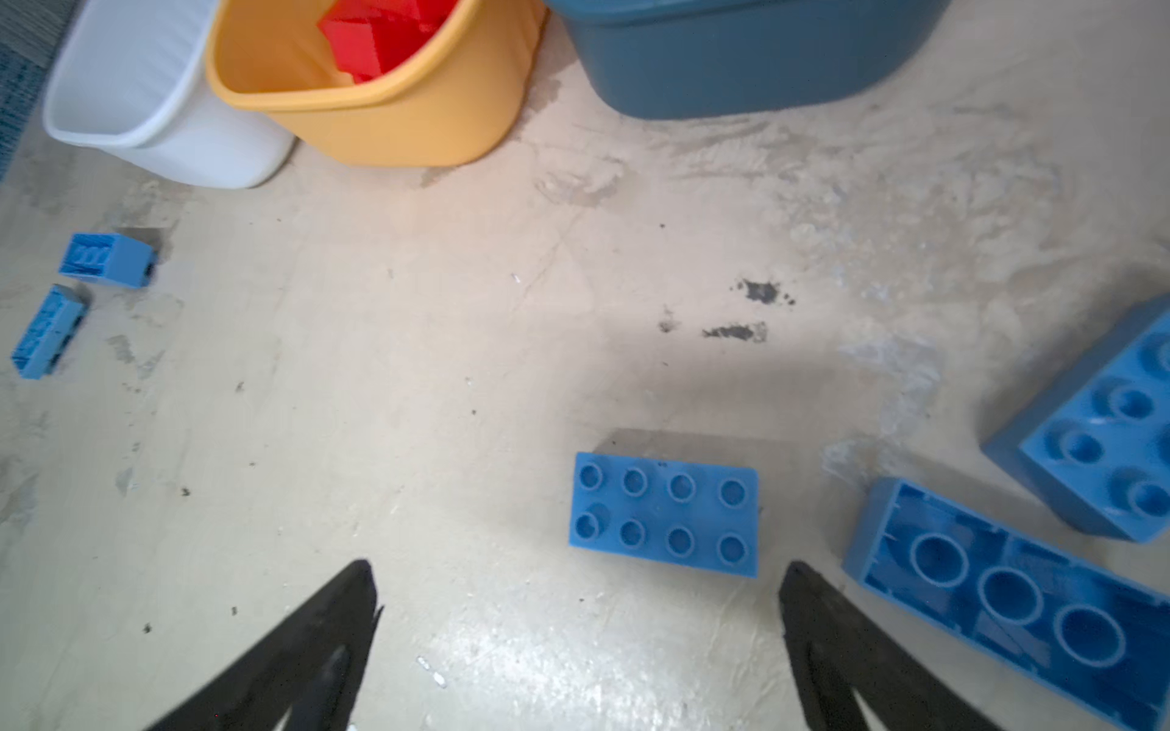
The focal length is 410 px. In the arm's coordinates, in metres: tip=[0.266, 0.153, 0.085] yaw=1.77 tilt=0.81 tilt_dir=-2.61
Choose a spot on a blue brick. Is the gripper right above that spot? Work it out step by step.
Blue brick: at (103, 257)
Going straight down, the gripper lands at: (622, 561)
Gap right in the picture ≈ -0.366 m
Gap up in the picture ≈ 0.174 m
Picture right, in the arm's axes = (cos(yaw), sin(yaw)) = (cos(1.77), sin(1.77)) = (-0.198, 0.980)
Picture up, in the arm's axes = (-sin(yaw), cos(yaw)) = (-0.980, -0.198)
Move = gap right × picture right + gap up × picture up = -0.366 × (-0.198, 0.980) + 0.174 × (-0.980, -0.198) = (-0.098, -0.393) m
Goal = tip + move = (0.266, 0.153) + (-0.098, -0.393) = (0.168, -0.240) m
Length of the move = √((-0.098)² + (-0.393)²) = 0.405 m
Lined up (within 0.02 m)? 0.405 ≥ 0.02, so no
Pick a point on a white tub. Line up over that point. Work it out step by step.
White tub: at (131, 102)
Going straight down, the gripper lands at: (622, 561)
Gap right in the picture ≈ -0.348 m
Gap up in the picture ≈ 0.280 m
Picture right, in the arm's axes = (cos(yaw), sin(yaw)) = (cos(1.77), sin(1.77)) = (-0.198, 0.980)
Picture up, in the arm's axes = (-sin(yaw), cos(yaw)) = (-0.980, -0.198)
Move = gap right × picture right + gap up × picture up = -0.348 × (-0.198, 0.980) + 0.280 × (-0.980, -0.198) = (-0.205, -0.396) m
Goal = tip + move = (0.266, 0.153) + (-0.205, -0.396) = (0.061, -0.243) m
Length of the move = √((-0.205)² + (-0.396)²) = 0.446 m
Lined up already (within 0.02 m)? 0.446 ≥ 0.02, so no
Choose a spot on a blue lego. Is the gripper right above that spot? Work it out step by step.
Blue lego: at (660, 511)
Going straight down, the gripper lands at: (622, 561)
Gap right in the picture ≈ 0.014 m
Gap up in the picture ≈ 0.014 m
Picture right, in the arm's axes = (cos(yaw), sin(yaw)) = (cos(1.77), sin(1.77)) = (-0.198, 0.980)
Picture up, in the arm's axes = (-sin(yaw), cos(yaw)) = (-0.980, -0.198)
Move = gap right × picture right + gap up × picture up = 0.014 × (-0.198, 0.980) + 0.014 × (-0.980, -0.198) = (-0.016, 0.011) m
Goal = tip + move = (0.266, 0.153) + (-0.016, 0.011) = (0.250, 0.164) m
Length of the move = √((-0.016)² + 0.011²) = 0.019 m
Lined up (within 0.02 m)? 0.019 < 0.02, so yes
